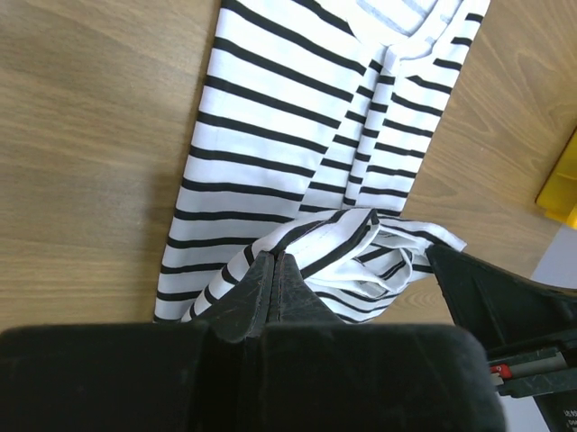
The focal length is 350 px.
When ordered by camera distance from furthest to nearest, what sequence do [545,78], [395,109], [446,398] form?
[545,78]
[395,109]
[446,398]

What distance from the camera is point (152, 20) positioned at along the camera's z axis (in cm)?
16.1

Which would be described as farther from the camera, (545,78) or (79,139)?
(545,78)

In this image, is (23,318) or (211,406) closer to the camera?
(211,406)

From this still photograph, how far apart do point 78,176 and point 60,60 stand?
0.05 m

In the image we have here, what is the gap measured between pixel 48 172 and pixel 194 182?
0.229ft

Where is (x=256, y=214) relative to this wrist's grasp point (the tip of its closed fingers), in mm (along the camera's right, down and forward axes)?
(-17, -20, 86)

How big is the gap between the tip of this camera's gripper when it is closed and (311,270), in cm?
2.1

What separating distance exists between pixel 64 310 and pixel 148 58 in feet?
0.47

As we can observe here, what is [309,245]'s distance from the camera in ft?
0.53

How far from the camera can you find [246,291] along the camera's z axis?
0.324ft

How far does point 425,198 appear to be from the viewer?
1.160 feet

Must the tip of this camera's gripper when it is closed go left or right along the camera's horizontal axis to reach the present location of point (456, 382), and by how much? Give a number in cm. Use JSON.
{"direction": "right", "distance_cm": 2.0}

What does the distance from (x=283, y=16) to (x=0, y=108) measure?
141mm

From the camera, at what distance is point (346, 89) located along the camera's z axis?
234 mm

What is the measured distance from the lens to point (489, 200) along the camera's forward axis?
1.435ft

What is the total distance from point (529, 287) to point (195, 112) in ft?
0.76

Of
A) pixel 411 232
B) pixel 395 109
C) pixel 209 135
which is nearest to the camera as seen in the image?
pixel 209 135

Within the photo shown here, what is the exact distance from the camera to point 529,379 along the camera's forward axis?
20.1 centimetres

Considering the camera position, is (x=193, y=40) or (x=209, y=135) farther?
(x=209, y=135)

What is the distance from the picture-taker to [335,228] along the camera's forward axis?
0.18m

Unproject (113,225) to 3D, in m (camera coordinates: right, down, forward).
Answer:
(-0.097, 0.002, 0.191)

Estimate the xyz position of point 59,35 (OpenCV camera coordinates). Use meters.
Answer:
(-0.097, -0.077, 0.145)

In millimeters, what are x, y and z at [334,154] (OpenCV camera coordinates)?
(31, -48, 253)

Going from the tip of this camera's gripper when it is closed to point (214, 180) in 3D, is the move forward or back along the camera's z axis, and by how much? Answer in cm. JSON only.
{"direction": "forward", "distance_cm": 5.8}

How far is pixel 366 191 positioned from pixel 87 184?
0.20 metres

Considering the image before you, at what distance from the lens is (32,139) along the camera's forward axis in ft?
0.51
